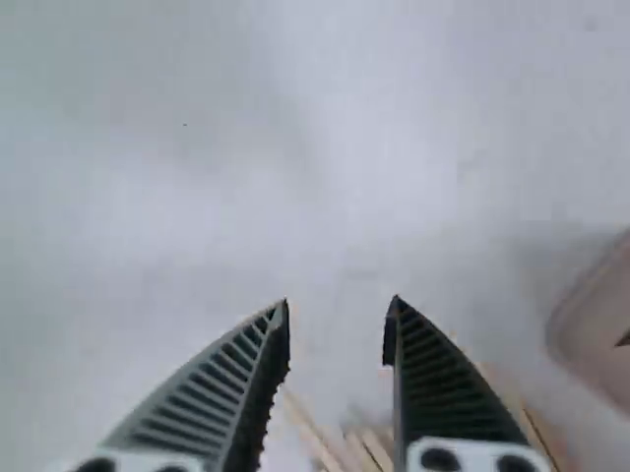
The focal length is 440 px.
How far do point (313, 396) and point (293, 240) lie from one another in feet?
0.231

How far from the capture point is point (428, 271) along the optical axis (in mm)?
183

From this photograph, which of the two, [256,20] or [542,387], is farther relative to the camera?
[542,387]

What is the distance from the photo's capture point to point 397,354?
0.104 meters

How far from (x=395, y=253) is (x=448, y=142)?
0.157ft

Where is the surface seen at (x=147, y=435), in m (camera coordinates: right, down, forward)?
(-0.030, 0.036, 0.082)

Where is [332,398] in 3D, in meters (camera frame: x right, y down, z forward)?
(0.009, 0.071, 0.195)

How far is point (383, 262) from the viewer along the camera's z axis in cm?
18.1

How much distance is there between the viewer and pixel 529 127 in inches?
6.77

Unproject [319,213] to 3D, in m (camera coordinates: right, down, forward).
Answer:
(0.003, -0.009, 0.175)

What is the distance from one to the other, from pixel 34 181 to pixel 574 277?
21.8 centimetres

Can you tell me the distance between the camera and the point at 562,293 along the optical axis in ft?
0.621

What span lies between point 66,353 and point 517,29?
0.215 m

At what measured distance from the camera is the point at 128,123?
0.163 metres

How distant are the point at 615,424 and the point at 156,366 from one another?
211mm

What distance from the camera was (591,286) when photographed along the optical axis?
0.184 m

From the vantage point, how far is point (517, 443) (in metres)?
0.079

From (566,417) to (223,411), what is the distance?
184mm

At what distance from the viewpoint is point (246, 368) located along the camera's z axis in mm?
102
